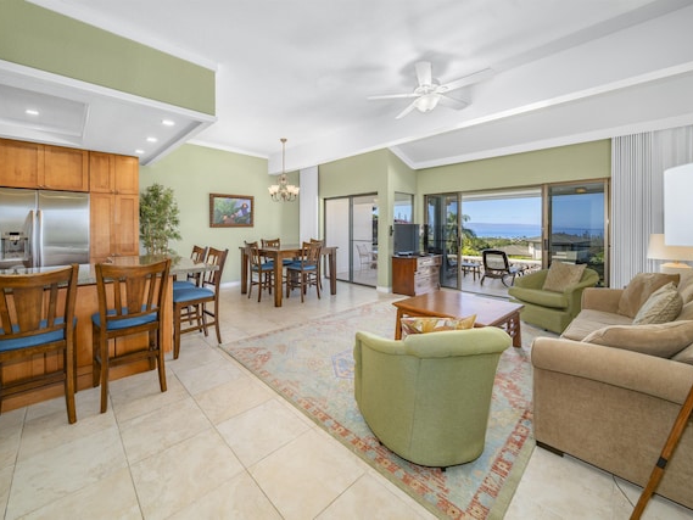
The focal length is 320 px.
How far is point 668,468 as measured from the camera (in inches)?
60.4

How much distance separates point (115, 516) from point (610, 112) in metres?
6.29

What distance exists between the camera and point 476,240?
742 centimetres

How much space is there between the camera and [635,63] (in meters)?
2.94

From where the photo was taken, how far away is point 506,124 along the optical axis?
4.99 meters

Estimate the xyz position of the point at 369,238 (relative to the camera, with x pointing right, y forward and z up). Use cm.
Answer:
(54, 761, 53)

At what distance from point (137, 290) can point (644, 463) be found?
10.2ft

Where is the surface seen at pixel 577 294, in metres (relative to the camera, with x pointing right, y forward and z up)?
(2.76, 3.88, -0.41)

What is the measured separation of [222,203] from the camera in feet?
21.9

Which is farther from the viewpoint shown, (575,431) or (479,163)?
(479,163)

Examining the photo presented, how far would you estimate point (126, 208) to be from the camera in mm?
4900

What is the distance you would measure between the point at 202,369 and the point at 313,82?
3529 millimetres

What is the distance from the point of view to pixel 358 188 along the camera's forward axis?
675 cm

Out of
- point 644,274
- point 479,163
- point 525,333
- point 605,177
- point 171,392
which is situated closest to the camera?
point 171,392

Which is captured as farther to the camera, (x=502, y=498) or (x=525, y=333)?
(x=525, y=333)

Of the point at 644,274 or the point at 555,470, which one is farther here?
the point at 644,274

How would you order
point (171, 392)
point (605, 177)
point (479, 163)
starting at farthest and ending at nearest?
point (479, 163), point (605, 177), point (171, 392)

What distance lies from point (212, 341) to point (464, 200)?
603 cm

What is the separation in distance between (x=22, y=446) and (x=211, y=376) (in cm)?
117

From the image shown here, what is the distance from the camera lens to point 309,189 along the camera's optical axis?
787cm

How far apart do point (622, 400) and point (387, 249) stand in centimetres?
480

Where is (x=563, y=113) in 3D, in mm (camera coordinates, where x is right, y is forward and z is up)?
(3031, 4541, 2053)

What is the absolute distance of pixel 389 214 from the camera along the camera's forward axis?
20.2 ft
